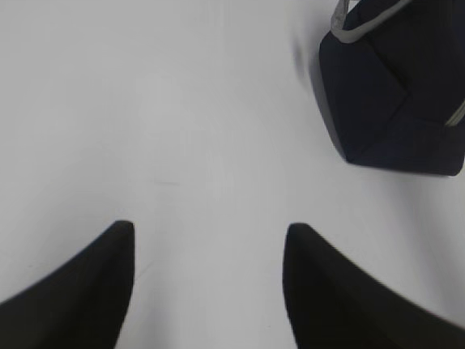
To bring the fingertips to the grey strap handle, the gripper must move 16.6cm to the right, 3.4cm up and 41.0cm forward.
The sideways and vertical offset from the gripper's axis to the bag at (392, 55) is 19.5cm to the right and 1.9cm up.
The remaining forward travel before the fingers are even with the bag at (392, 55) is 34.0cm.
